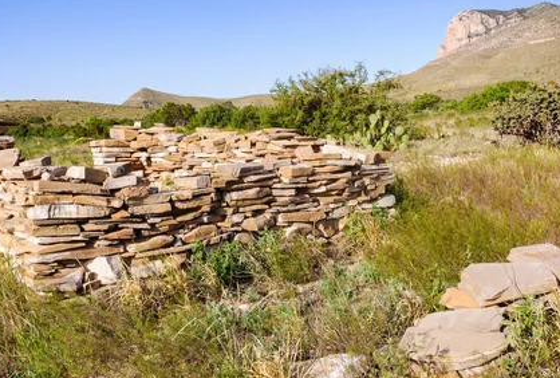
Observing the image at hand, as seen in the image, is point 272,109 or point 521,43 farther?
point 521,43

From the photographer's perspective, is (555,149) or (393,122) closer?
(555,149)

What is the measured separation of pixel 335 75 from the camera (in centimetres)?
1519

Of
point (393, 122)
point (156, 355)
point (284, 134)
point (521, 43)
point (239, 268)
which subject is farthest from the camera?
point (521, 43)

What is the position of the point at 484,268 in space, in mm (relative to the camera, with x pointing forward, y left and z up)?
(3447, -1406, -548)

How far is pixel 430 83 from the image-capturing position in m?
71.5

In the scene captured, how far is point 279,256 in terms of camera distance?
4.80 m

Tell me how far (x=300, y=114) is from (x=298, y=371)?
12601 millimetres

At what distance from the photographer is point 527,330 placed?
9.39 feet

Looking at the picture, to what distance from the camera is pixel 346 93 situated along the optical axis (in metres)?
14.9

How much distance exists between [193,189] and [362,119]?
399 inches

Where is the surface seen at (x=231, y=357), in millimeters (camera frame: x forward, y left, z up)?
(2800, 280, -958)

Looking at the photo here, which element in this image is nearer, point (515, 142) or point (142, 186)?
point (142, 186)

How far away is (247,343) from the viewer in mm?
2973

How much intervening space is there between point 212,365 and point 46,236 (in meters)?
1.91

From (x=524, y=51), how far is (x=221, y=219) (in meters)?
72.4

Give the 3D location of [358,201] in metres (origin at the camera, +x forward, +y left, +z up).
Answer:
(5.93, -0.94, -0.15)

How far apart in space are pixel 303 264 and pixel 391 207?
185 cm

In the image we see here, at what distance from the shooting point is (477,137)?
14579 millimetres

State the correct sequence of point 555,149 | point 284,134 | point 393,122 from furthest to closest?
point 393,122 > point 555,149 > point 284,134

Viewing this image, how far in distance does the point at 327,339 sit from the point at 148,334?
1166 mm

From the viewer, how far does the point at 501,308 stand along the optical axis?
302 centimetres

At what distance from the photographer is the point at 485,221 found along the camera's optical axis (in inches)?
187
